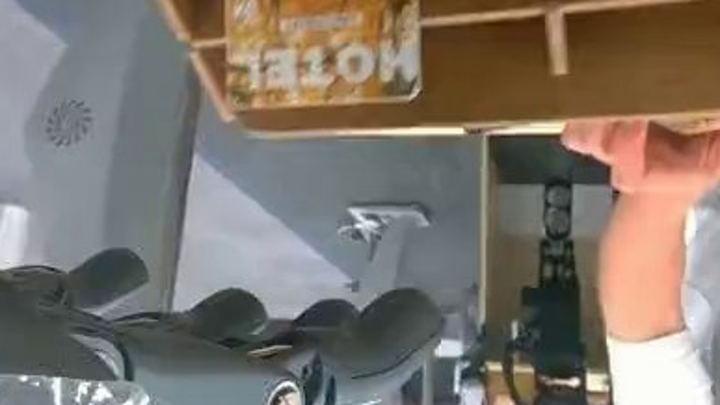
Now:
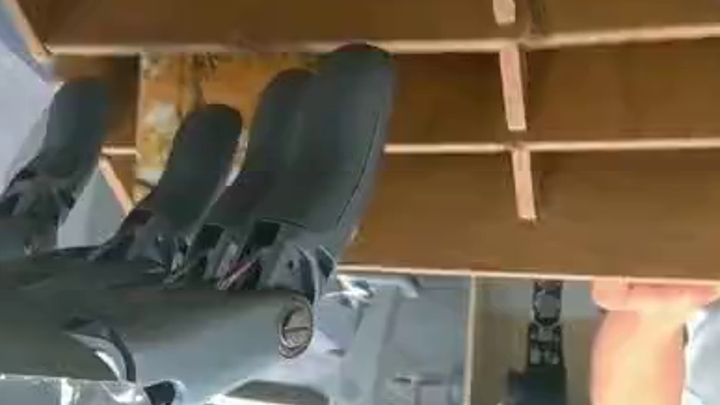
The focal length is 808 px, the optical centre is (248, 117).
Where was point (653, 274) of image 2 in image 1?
[661, 111]
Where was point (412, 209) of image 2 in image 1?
[461, 75]
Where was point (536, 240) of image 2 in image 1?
[565, 92]
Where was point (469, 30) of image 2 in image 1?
out of view
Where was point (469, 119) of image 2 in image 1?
out of view
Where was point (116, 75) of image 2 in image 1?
out of view
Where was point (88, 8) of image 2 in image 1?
out of view
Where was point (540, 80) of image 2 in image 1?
out of view
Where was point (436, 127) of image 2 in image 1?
out of view
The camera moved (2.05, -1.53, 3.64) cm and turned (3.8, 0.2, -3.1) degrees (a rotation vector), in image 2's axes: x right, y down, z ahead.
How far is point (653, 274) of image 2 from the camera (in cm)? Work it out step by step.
In image 1: (661, 111)
Lens distortion: small
With the camera's turn undone = (661, 111) rotated by (-3.8, -0.2, 3.1) degrees = (657, 187)
Parallax in y = 187 - 274 = -87 px
Pixels from centre = 187 - 117 = 70 px
Depth = (focal length * move down - pixels from centre * move ahead) / parallax = (808 * (-1.53) - 70 * 3.64) / (-87) = (-1236.24 - 254.8) / (-87) = -1491.04 / (-87) = 17.1 cm
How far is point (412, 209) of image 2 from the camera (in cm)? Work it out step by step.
In image 1: (461, 75)
Lens distortion: small
With the camera's turn undone = (461, 75) rotated by (-3.8, -0.2, 3.1) degrees = (458, 140)
Parallax in y = 140 - 209 = -69 px
Pixels from centre = 140 - 117 = 23 px
Depth = (focal length * move down - pixels from centre * move ahead) / parallax = (808 * (-1.53) - 23 * 3.64) / (-69) = (-1236.24 - 83.72) / (-69) = -1319.96 / (-69) = 19.1 cm
